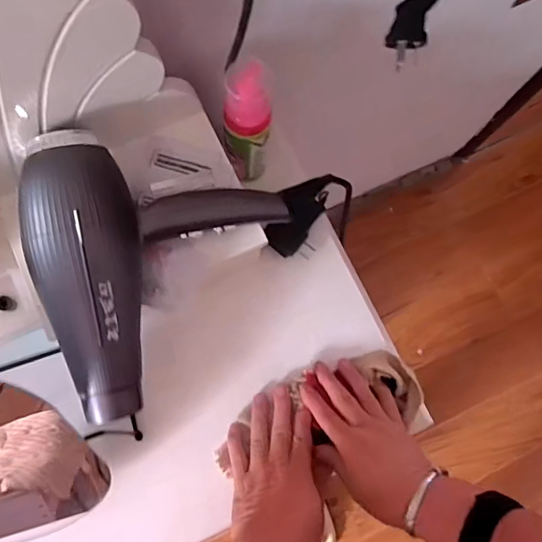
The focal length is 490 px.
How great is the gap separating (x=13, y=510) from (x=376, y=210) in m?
1.068

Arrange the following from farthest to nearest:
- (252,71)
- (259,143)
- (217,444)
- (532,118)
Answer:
(532,118)
(217,444)
(259,143)
(252,71)

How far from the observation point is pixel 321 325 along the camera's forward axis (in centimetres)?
53.8

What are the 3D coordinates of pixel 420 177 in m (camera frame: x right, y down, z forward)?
(0.350, -0.221, 1.165)

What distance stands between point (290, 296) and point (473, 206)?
0.770 meters

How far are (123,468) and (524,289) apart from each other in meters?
0.984

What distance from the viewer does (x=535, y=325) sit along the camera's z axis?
1133 mm

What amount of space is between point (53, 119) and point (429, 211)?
37.94 inches

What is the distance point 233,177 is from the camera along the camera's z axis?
427mm

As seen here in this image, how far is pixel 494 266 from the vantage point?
114.9 cm

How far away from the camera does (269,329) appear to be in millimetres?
539

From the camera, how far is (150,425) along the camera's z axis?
1.653 ft

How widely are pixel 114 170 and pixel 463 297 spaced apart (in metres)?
0.985

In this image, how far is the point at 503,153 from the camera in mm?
1121

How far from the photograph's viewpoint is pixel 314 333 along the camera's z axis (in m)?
0.537

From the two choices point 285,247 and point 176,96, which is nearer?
point 176,96

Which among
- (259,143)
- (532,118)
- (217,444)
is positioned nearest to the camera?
(259,143)

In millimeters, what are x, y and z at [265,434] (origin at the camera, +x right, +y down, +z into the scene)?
(-6, 161, 486)

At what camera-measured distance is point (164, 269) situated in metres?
0.406

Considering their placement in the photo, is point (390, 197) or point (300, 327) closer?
point (300, 327)

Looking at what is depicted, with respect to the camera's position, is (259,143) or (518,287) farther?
(518,287)

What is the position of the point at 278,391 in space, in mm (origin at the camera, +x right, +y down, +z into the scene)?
(7, 124, 509)

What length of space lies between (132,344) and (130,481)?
204 mm
